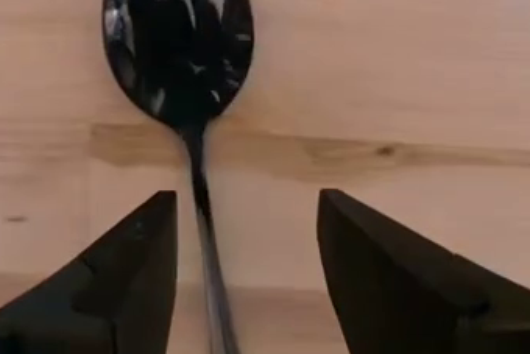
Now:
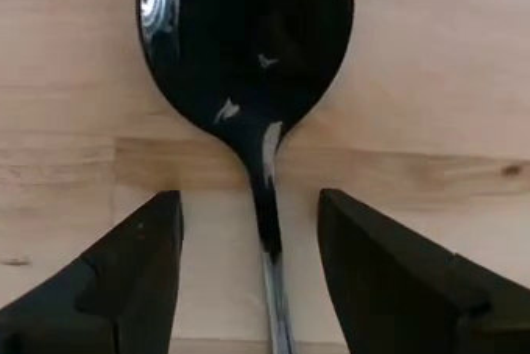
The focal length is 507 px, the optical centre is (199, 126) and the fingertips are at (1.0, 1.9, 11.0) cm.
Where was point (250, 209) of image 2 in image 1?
[188, 179]
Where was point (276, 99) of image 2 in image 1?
[204, 97]
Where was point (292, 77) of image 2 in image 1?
[214, 82]
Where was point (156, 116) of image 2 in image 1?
[119, 107]
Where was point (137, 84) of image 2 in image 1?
[105, 85]
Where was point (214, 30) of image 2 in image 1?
[157, 44]
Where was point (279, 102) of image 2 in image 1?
[207, 99]
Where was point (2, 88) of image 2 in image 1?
[10, 86]
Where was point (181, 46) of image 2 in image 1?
[135, 59]
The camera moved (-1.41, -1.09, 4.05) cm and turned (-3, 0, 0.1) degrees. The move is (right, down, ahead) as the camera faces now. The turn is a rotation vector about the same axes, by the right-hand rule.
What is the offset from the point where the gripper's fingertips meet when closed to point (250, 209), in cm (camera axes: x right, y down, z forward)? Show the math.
Match in image 1: (188, 179)
Lens distortion: small
Corrected for the turn = (188, 179) rotated by (3, 0, -0.1) degrees = (188, 152)
Shift in x = 188 - 250 = -62 px
Pixels from centre = 188 - 199 = -11 px
Depth = (focal length · move right - pixels from centre · move ahead) / shift = (507 · (-1.41) - (-11) · 4.05) / (-62) = (-714.87 - (-44.55)) / (-62) = -670.32 / (-62) = 10.8 cm
Right of the camera = (x - centre x) · depth / focal length = (250 - 199) · 10.8 / 507 = 1.1 cm
Down from the camera = (y - centre y) · depth / focal length = (209 - 126) · 10.8 / 507 = 1.8 cm
Offset = (right, down, depth) - fingertips = (1.1, 1.8, 10.8) - (1.0, 1.9, 11.0) = (0.1, -0.1, -0.2) cm
If I closed now, would that point be between the fingertips? yes
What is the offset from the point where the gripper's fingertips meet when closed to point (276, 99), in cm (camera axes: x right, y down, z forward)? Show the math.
Match in image 1: (204, 97)
Lens distortion: small
Corrected for the turn = (204, 97) rotated by (3, 0, -0.1) degrees = (204, 70)
Shift in x = 204 - 276 = -72 px
Pixels from centre = 204 - 199 = 5 px
Depth = (focal length · move right - pixels from centre · move ahead) / shift = (507 · (-1.41) - 5 · 4.05) / (-72) = (-714.87 - 20.25) / (-72) = -735.12 / (-72) = 10.2 cm
Right of the camera = (x - centre x) · depth / focal length = (276 - 199) · 10.2 / 507 = 1.5 cm
Down from the camera = (y - centre y) · depth / focal length = (99 - 126) · 10.2 / 507 = -0.5 cm
Offset = (right, down, depth) - fingertips = (1.5, -0.5, 10.2) - (1.0, 1.9, 11.0) = (0.5, -2.4, -0.8) cm
If I closed now, would that point be between the fingertips? no
